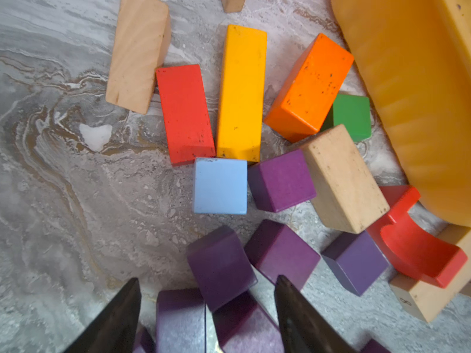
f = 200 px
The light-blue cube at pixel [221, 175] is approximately 0.03 m in width.
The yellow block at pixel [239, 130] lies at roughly 0.13 m from the camera.
